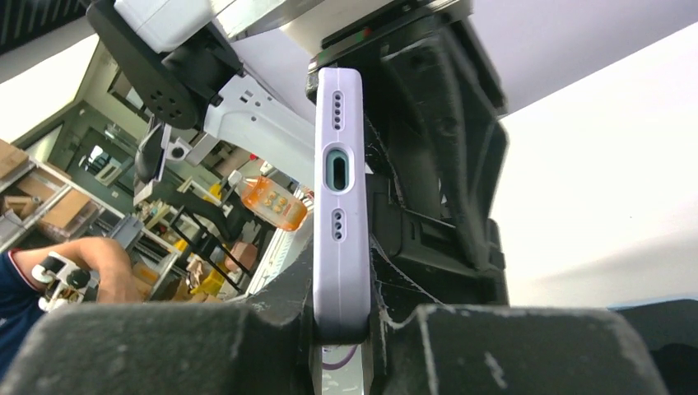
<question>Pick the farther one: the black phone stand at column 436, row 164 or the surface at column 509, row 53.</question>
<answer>the surface at column 509, row 53</answer>
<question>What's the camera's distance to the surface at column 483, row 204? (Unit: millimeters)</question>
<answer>about 187 millimeters</answer>
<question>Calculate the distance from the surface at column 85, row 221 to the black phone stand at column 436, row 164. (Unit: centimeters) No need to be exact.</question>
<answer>about 353 centimeters</answer>
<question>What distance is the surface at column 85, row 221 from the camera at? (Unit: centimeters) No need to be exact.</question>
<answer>about 291 centimeters</answer>
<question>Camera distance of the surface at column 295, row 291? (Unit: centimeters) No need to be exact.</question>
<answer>about 9 centimeters</answer>
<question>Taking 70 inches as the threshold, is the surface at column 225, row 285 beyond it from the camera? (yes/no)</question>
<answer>yes</answer>
